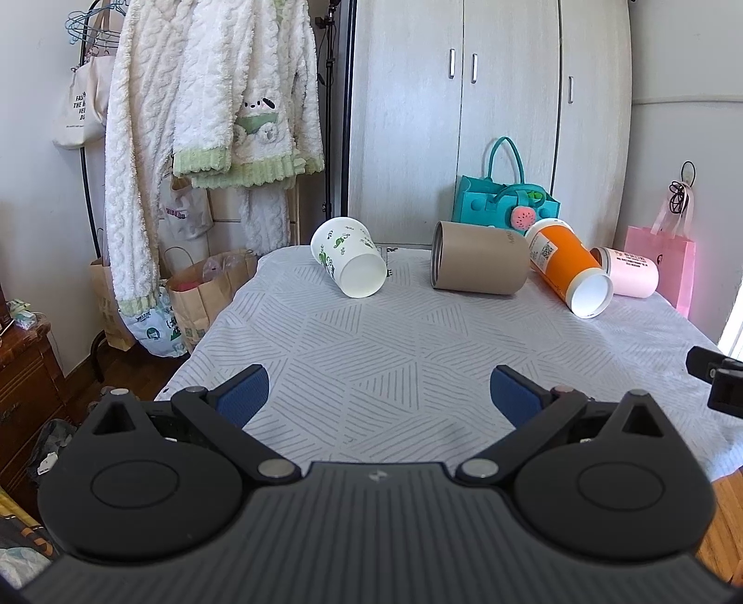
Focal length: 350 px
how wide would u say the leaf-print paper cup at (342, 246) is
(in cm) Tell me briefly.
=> Something like 6 centimetres.
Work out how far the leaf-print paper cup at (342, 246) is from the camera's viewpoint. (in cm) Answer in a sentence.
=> I'd estimate 35 centimetres.
